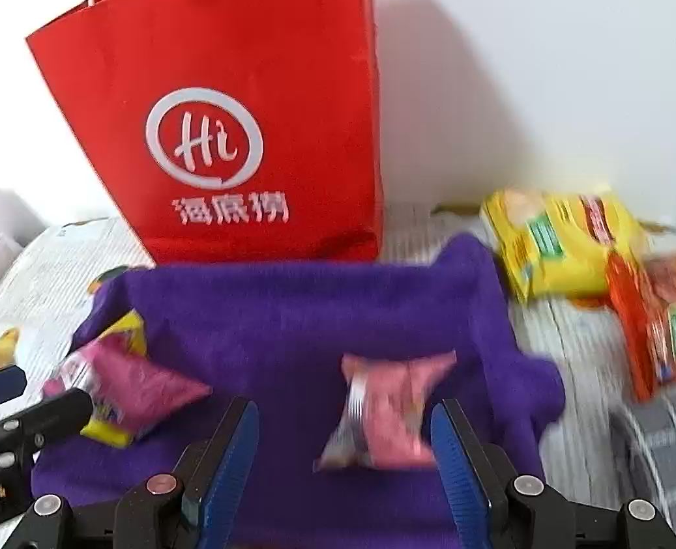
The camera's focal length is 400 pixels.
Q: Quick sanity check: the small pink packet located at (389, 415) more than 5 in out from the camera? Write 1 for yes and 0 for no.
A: 1
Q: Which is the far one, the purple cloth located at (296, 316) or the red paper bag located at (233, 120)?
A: The purple cloth.
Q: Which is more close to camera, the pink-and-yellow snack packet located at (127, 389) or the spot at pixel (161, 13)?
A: The spot at pixel (161, 13).
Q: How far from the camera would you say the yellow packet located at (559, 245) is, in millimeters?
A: 296 mm.
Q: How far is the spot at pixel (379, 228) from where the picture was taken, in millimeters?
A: 336 mm.
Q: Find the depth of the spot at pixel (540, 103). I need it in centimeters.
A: 32.3 cm.
